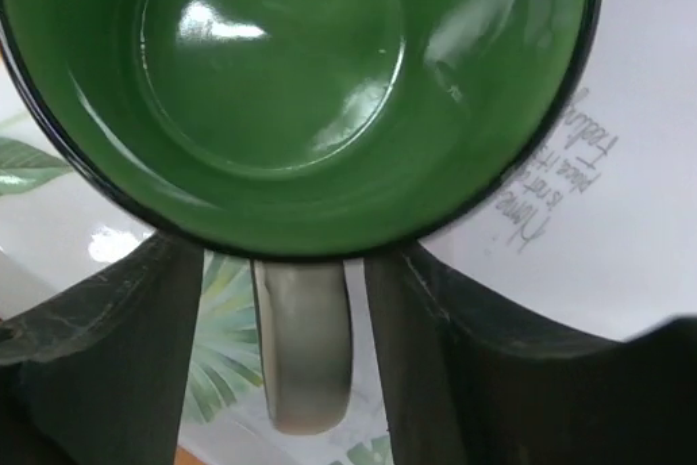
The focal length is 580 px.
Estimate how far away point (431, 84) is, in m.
0.143
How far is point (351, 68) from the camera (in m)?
0.166
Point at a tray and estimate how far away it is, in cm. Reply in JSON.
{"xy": [682, 208], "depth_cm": 22.8}
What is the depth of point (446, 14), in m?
0.139
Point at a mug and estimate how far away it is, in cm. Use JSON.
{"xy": [292, 12], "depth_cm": 16.5}
